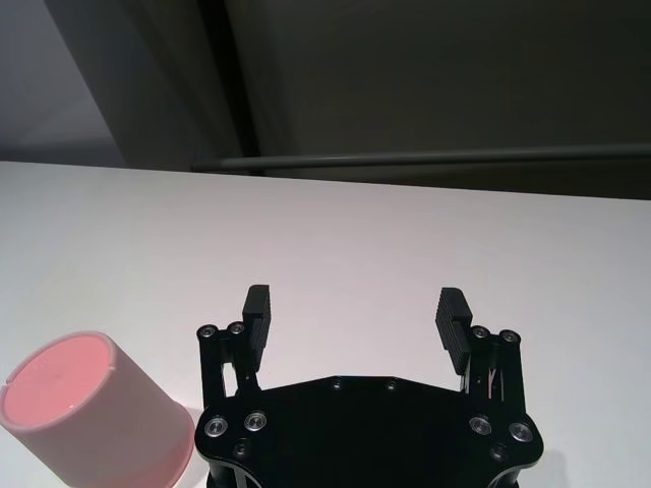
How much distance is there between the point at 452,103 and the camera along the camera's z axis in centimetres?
81.6

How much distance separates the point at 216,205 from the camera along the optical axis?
44.6 centimetres

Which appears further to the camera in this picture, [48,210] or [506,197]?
[48,210]

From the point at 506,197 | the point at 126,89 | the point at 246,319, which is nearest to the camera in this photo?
the point at 246,319

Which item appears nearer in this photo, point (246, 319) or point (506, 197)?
point (246, 319)

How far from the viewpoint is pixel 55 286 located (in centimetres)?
37.6

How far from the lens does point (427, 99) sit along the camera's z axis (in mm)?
822

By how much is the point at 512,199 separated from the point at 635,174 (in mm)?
597

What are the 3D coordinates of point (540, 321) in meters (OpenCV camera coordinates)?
(0.143, 0.050, 0.269)

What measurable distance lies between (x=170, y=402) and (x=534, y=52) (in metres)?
0.816

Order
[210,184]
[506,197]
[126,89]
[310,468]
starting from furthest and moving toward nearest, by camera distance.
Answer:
[126,89]
[210,184]
[506,197]
[310,468]

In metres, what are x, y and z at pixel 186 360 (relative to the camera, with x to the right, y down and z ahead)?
(-0.102, 0.081, 0.288)

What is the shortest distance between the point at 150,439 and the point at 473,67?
80.5 centimetres

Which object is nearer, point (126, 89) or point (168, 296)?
point (168, 296)

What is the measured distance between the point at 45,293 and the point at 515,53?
0.815 m

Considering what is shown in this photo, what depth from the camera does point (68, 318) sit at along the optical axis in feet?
1.111

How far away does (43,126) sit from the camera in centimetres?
62.3

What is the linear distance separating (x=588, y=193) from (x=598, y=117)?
0.157m

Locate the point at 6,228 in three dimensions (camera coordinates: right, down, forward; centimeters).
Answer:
(-38.6, -2.4, 47.6)

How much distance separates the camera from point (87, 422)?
17.3 centimetres

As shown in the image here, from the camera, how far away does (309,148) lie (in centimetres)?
96.1

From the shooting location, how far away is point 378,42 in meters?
0.769

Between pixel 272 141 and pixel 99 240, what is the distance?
2.029 feet
